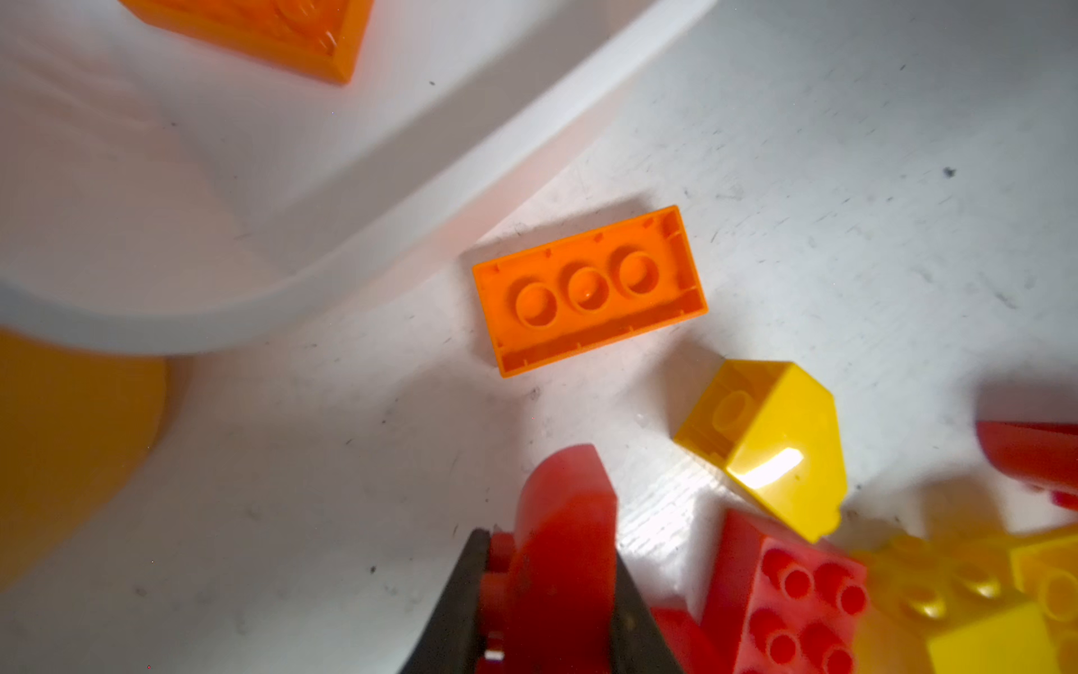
If a scanner read this picture from top to bottom, which of the red block at (788,595) or the plastic orange brick at (608,284) would get scanned first?
a: the plastic orange brick b: the red block
Answer: a
After mirroring the image left-to-right, would the red block at (788,595) sit to the left or right of the plastic orange brick at (608,284)?
a: right b: left
Answer: b
If this photo were mirrored horizontally, which would appear on the right, the plastic orange brick at (608,284) or the red block at (788,595)?
a: the red block b: the plastic orange brick
Answer: b
